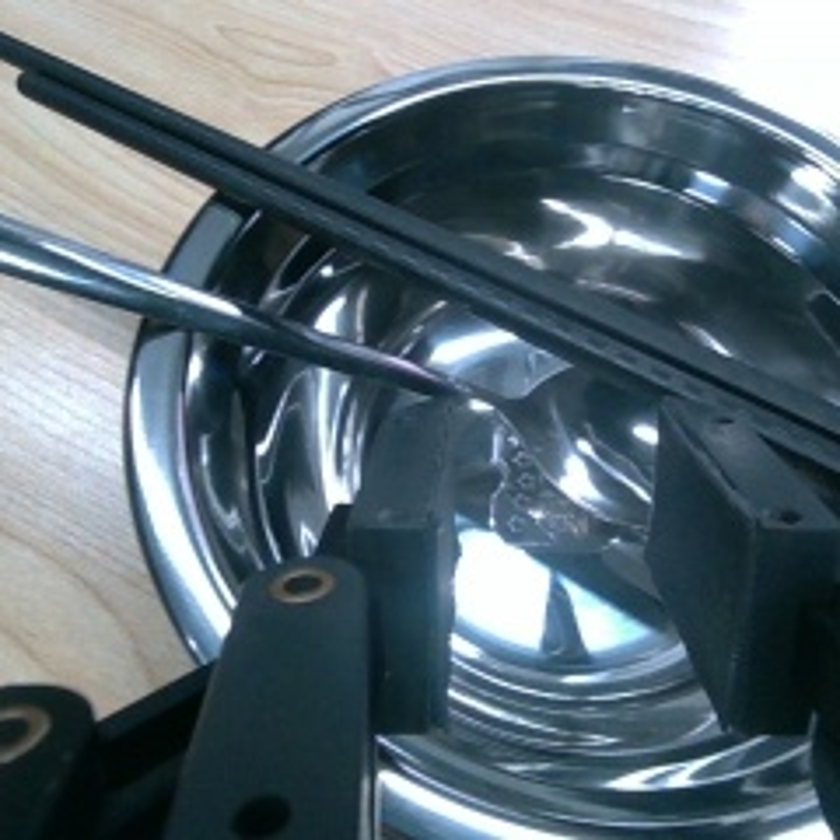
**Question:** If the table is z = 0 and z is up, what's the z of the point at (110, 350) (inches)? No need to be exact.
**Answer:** 0 in

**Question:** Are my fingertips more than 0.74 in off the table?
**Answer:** yep

